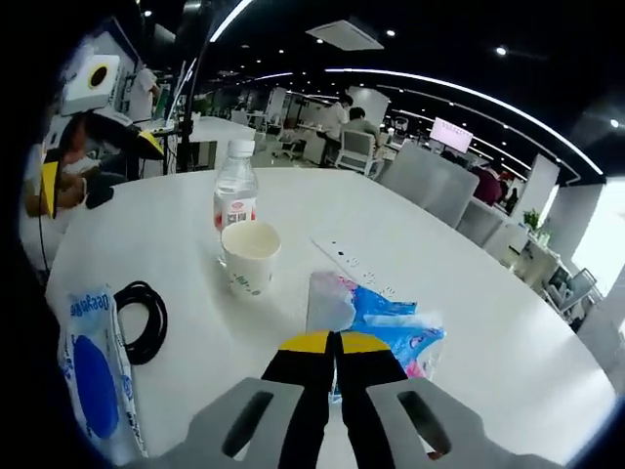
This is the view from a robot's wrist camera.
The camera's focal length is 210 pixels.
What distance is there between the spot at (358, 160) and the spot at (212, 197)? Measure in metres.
~2.165 m
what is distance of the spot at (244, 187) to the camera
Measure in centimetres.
~23.2 cm
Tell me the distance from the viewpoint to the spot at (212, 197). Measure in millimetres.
~455 mm
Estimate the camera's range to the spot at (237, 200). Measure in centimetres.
~23.2 cm
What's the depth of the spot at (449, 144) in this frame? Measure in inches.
~89.1 in
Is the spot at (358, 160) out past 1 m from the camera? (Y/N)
Y
